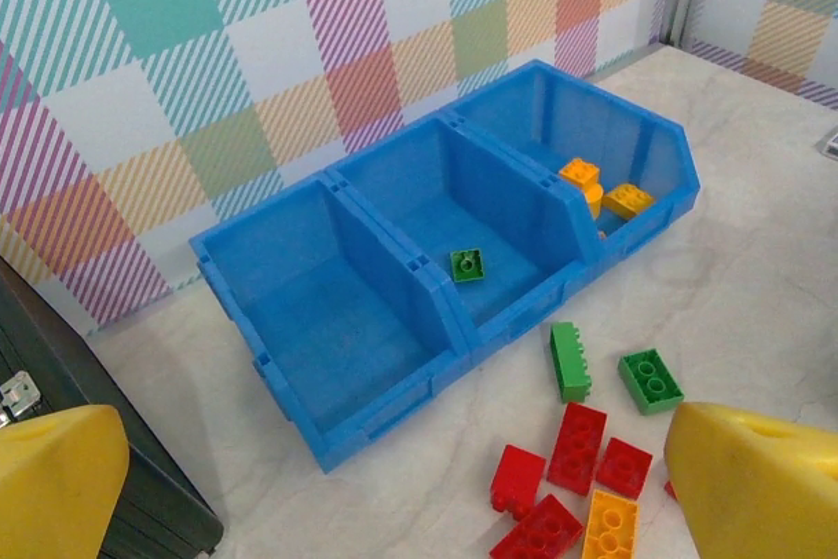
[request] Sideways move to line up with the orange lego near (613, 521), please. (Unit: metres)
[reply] Something like 0.160 meters to the right.
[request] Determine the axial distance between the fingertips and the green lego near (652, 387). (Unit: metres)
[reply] Looks like 0.281 meters.
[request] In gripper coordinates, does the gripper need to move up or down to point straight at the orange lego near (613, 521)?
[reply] You'd move down.
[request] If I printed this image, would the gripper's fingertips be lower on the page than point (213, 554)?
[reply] No.
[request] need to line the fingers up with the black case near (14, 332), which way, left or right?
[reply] From what I can see, left.
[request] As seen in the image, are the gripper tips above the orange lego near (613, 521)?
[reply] Yes.
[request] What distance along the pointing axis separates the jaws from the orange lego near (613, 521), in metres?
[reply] Something like 0.186 meters.
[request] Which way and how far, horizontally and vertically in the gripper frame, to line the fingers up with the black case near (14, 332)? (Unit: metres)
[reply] Shift 0.231 meters to the left and 0.128 meters down.
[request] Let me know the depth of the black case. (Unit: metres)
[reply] Maybe 0.329 meters.
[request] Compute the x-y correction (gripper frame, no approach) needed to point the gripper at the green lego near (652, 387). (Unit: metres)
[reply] The sideways and vertical offset from the gripper's axis to the green lego near (652, 387) is 0.222 meters to the right and 0.246 meters down.
